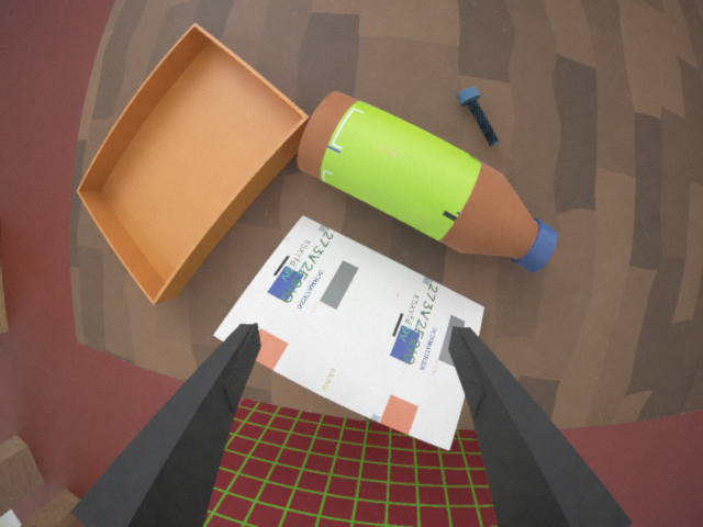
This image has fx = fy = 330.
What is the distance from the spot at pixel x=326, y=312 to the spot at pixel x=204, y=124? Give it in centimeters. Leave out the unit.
17
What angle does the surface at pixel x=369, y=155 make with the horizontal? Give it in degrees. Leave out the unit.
10
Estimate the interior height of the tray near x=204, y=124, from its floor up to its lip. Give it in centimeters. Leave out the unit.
3
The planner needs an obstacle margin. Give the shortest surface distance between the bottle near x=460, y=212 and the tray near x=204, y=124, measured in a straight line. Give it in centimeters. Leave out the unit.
1
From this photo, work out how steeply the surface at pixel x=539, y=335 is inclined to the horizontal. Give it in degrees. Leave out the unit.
0
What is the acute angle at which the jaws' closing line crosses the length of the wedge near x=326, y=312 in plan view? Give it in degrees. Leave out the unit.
25
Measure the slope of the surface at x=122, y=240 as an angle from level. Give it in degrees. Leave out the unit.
90
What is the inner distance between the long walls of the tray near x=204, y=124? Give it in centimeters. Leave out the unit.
12
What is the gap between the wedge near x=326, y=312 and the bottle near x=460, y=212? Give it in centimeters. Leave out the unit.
3
